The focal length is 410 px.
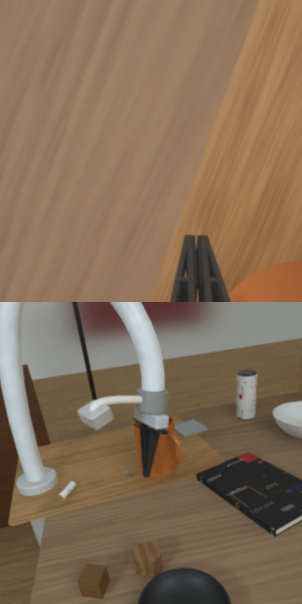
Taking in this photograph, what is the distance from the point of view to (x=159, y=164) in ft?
0.634

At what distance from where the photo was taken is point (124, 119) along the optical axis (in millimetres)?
189

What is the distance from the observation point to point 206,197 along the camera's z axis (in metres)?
0.196

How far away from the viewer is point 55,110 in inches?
7.47

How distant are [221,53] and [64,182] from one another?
0.096m

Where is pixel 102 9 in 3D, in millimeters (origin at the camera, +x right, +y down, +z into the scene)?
(-21, -61, 177)

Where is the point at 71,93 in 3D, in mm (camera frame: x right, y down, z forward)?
(-36, -26, 187)

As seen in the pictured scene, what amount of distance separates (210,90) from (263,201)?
60 mm

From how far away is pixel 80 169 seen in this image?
0.644 ft

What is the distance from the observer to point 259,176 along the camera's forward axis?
0.191 m

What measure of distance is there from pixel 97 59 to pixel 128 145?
41mm

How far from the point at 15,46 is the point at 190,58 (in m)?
0.078

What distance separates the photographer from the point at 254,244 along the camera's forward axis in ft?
0.658

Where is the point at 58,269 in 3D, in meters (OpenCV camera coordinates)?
(-0.047, 0.060, 0.211)

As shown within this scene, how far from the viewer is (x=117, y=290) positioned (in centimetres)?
21.2

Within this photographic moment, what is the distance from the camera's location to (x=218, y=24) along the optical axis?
175 millimetres
